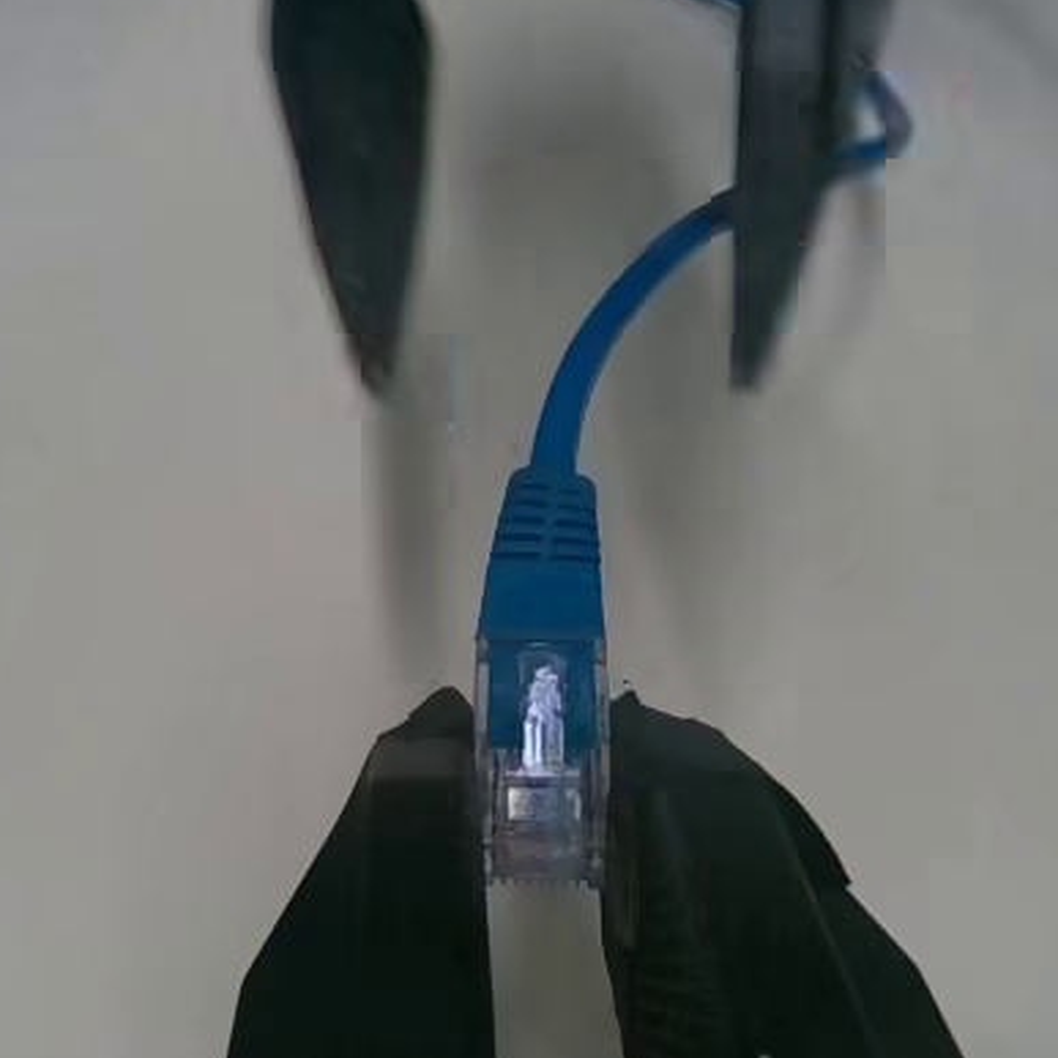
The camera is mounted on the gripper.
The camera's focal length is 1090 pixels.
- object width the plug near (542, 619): 1.1 cm
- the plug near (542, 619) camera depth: 9.5 cm
